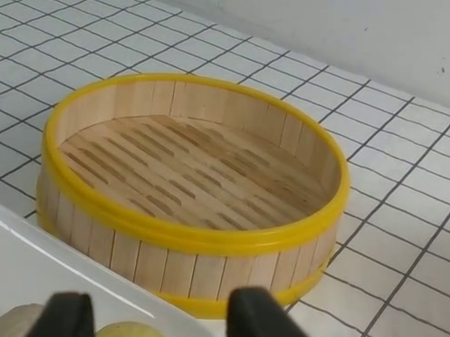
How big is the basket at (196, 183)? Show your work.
True size ≈ 22.3 cm
Edges: (50, 114), (330, 254)
Apparent size = √((330 − 50)² + (254 − 114)²) = 313 px
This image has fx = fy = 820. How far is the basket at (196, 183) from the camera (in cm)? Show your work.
Distance from the camera = focal length × true size ÷ apparent size = 820 × 22.3 ÷ 313 = 58.4 cm
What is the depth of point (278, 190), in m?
0.62
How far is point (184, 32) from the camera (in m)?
0.95
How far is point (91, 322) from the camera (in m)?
0.11
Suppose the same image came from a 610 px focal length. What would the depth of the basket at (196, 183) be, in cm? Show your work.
Distance from the camera = focal length × true size ÷ apparent size = 610 × 22.3 ÷ 313 = 43.5 cm
